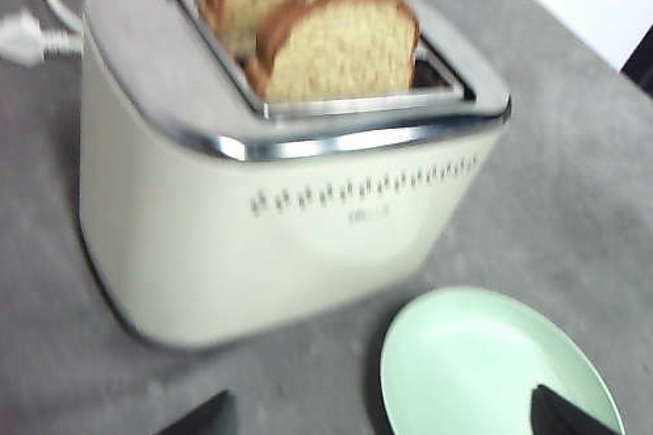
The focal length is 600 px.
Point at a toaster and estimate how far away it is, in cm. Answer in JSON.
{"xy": [239, 214], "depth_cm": 30.3}
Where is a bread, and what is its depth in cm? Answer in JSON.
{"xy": [339, 42], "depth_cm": 32.2}
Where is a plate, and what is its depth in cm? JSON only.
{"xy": [468, 352], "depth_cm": 49.3}
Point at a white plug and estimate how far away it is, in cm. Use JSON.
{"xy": [21, 42], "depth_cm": 51.6}
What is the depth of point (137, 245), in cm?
33.1
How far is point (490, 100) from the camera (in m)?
0.391
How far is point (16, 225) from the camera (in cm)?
41.8
